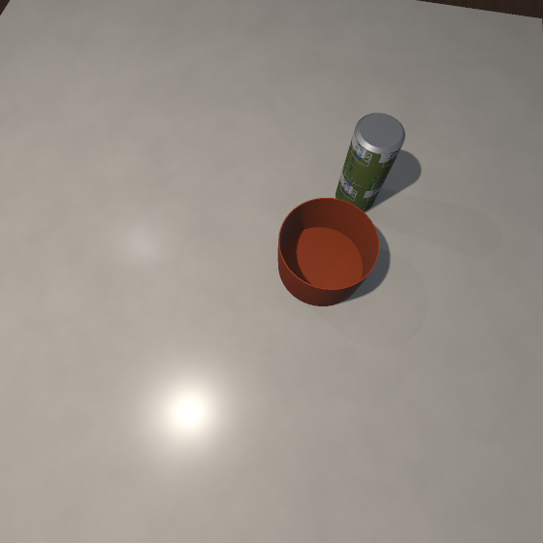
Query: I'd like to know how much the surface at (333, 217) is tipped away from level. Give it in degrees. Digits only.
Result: 89
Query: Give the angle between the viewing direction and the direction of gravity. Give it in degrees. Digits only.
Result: 20
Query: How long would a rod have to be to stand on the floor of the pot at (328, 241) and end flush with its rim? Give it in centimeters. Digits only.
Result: 7
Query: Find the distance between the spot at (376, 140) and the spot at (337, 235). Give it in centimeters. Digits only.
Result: 14
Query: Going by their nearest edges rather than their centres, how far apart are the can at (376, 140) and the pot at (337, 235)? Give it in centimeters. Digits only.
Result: 3
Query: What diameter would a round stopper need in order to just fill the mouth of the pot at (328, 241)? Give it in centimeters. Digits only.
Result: 11
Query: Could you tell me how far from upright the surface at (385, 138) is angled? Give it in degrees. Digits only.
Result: 90
